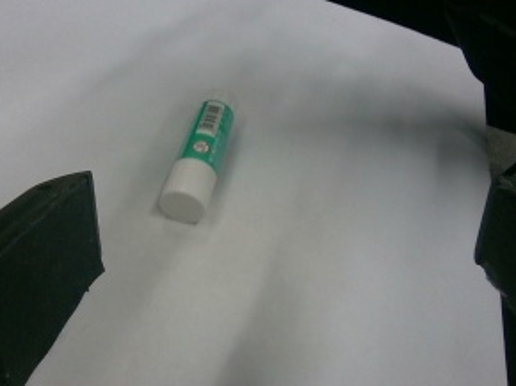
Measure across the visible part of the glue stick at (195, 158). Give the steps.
Physical size ≈ 2.3 cm
Endpoints: (181, 154), (220, 167)
Size in pixels = √((220 - 181)² + (167 - 154)²) = 41 px
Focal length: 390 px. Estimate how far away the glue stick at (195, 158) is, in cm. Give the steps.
Distance = focal length × physical size / size in pixels = 390 × 2.3 / 41 = 21.9 cm
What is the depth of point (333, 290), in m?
0.20
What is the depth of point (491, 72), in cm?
27.3
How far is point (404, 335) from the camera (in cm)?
19.3
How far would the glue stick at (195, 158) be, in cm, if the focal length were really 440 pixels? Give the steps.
Distance = focal length × physical size / size in pixels = 440 × 2.3 / 41 = 24.7 cm
